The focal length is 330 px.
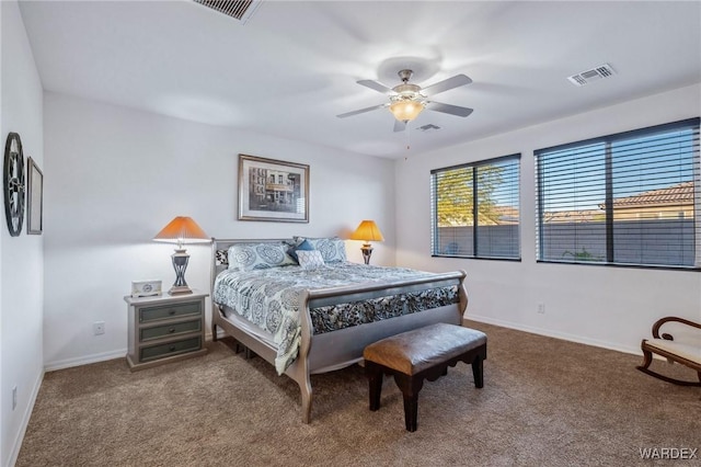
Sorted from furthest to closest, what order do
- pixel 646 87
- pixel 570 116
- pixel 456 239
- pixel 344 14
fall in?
pixel 456 239, pixel 570 116, pixel 646 87, pixel 344 14

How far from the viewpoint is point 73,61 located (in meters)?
2.62

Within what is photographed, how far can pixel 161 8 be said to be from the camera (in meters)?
2.03

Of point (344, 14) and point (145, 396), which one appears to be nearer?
point (344, 14)

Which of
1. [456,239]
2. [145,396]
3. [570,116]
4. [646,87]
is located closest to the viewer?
[145,396]

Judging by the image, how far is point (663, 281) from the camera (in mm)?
3273

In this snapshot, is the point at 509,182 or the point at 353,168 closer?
the point at 509,182

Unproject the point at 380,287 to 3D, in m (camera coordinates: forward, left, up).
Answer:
(2.60, -0.24, -0.43)

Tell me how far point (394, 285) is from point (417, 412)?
3.01 ft

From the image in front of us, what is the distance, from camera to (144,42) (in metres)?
2.37

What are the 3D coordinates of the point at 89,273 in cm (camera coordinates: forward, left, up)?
(330, 261, -40)

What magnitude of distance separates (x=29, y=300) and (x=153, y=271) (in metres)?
1.26

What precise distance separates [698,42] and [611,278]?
7.39 ft

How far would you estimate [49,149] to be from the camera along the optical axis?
3.12m

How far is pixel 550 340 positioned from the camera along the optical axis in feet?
12.7

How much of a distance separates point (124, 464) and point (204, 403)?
662 millimetres

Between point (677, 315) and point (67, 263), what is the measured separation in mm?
5901

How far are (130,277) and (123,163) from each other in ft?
3.97

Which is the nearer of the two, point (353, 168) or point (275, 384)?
point (275, 384)

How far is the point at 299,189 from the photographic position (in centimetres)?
480

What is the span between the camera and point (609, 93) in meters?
3.26

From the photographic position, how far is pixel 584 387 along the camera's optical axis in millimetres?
2664

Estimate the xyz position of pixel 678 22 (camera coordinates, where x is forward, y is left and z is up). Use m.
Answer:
(2.16, -2.14, 1.38)
